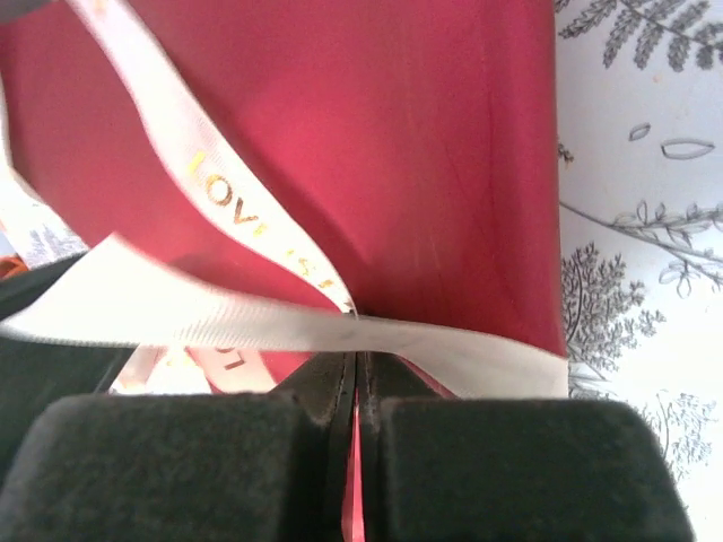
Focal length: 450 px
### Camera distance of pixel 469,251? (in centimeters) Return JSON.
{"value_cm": 12.1}

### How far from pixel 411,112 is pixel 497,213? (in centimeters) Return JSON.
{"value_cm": 3.3}

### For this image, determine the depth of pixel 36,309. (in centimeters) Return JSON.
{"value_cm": 8.0}

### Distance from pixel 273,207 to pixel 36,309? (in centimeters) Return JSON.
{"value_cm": 6.9}

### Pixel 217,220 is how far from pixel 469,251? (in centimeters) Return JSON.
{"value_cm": 8.1}

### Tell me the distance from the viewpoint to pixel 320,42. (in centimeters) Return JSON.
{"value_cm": 10.9}

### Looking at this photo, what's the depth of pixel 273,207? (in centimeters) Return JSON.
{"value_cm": 13.5}

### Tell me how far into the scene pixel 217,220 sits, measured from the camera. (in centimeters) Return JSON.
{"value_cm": 14.5}

